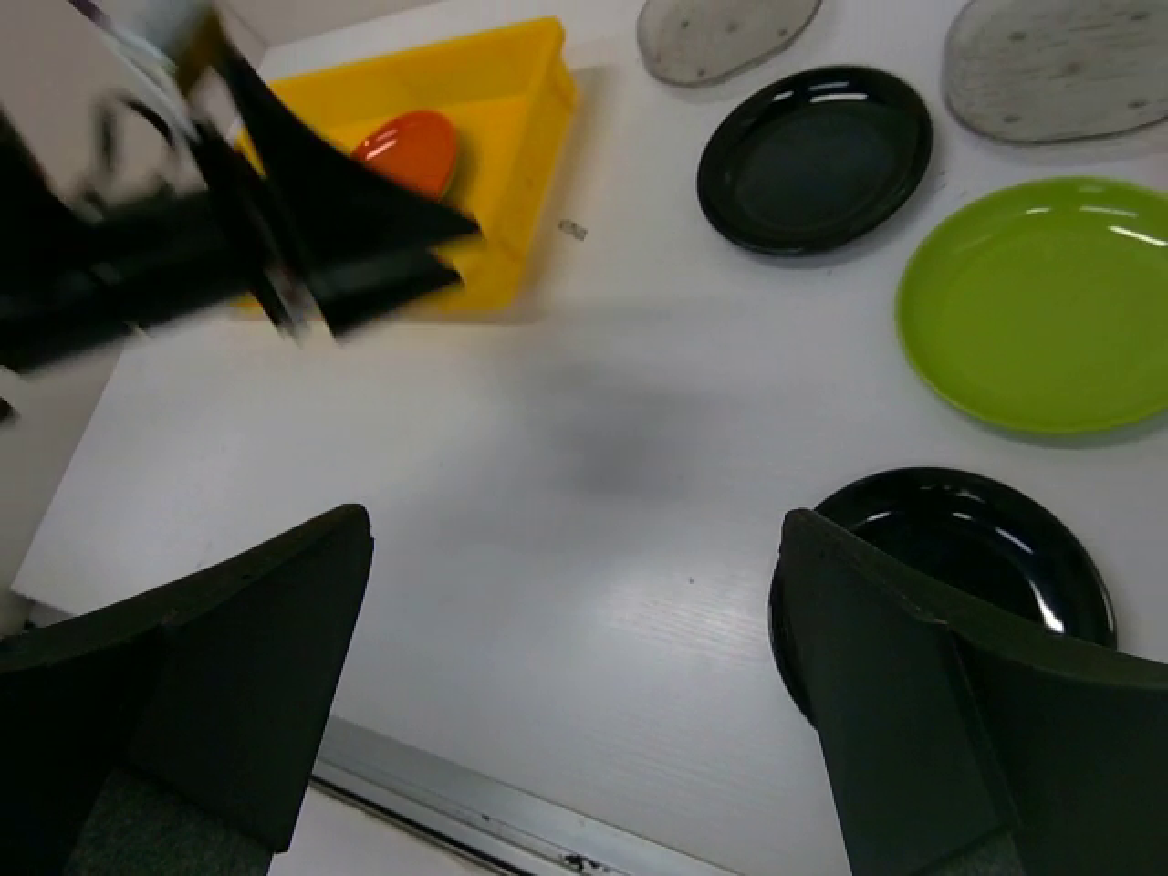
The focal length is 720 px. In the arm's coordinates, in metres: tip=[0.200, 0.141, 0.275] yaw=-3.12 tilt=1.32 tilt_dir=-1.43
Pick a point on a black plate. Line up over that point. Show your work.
Black plate: at (822, 156)
Going straight down, the gripper lands at: (821, 662)
Gap right in the picture ≈ 0.041 m
Gap up in the picture ≈ 0.319 m
Picture right, in the arm's axes = (cos(yaw), sin(yaw)) = (cos(-3.12), sin(-3.12)) = (-1.000, -0.022)
Picture up, in the arm's axes = (-sin(yaw), cos(yaw)) = (0.022, -1.000)
Move = gap right × picture right + gap up × picture up = 0.041 × (-1.000, -0.022) + 0.319 × (0.022, -1.000) = (-0.034, -0.320) m
Target = tip + move = (0.200, 0.141) + (-0.034, -0.320) = (0.166, -0.179) m
Distance to move = √((-0.034)² + (-0.320)²) = 0.322 m
Lined up before the move (within 0.02 m)? 0.322 ≥ 0.02, so no
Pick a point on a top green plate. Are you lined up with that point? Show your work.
Top green plate: at (1032, 305)
Going straight down, the gripper lands at: (821, 662)
Gap right in the picture ≈ 0.134 m
Gap up in the picture ≈ 0.177 m
Picture right, in the arm's axes = (cos(yaw), sin(yaw)) = (cos(-3.12), sin(-3.12)) = (-1.000, -0.022)
Picture up, in the arm's axes = (-sin(yaw), cos(yaw)) = (0.022, -1.000)
Move = gap right × picture right + gap up × picture up = 0.134 × (-1.000, -0.022) + 0.177 × (0.022, -1.000) = (-0.130, -0.180) m
Target = tip + move = (0.200, 0.141) + (-0.130, -0.180) = (0.070, -0.039) m
Distance to move = √((-0.130)² + (-0.180)²) = 0.222 m
Lined up (within 0.02 m)? 0.222 ≥ 0.02, so no
